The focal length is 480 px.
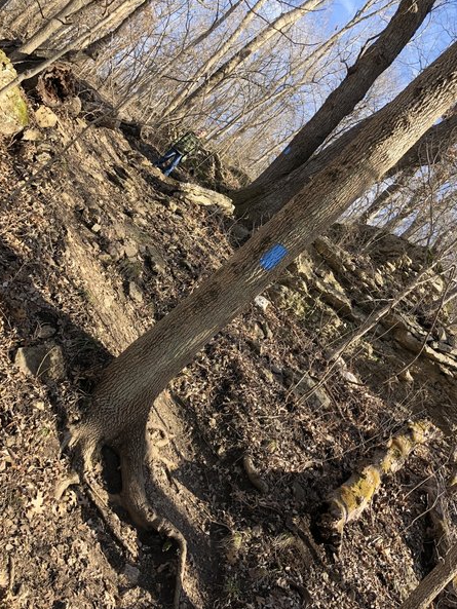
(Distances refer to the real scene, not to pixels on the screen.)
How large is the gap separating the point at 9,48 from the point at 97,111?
1493mm

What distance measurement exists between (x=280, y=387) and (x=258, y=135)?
61.1 feet

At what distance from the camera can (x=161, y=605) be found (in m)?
4.08

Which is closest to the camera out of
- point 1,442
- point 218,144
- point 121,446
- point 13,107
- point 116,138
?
point 1,442

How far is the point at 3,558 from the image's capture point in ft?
11.0

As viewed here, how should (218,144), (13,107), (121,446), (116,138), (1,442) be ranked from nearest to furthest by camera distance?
1. (1,442)
2. (121,446)
3. (13,107)
4. (116,138)
5. (218,144)

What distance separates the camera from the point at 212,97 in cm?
1805

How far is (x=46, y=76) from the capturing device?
6.73 meters

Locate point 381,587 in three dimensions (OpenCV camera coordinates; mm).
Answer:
(1790, 3316, 5666)

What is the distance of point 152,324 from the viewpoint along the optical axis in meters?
6.01

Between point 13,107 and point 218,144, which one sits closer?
point 13,107

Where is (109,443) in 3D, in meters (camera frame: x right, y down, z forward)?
(-1.10, 1.28, 4.46)

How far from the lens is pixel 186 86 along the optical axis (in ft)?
41.4

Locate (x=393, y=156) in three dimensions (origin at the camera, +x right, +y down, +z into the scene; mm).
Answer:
(1423, -1273, 4164)

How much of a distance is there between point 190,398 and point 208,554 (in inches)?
65.1

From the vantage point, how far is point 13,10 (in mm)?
14023

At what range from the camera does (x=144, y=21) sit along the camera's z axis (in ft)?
41.1

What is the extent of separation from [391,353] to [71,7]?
27.3 feet

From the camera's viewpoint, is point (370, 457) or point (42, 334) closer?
point (42, 334)

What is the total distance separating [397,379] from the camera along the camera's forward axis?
27.3 ft

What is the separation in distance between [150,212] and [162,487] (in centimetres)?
435

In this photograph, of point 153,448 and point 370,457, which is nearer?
point 153,448

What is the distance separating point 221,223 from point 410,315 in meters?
3.88
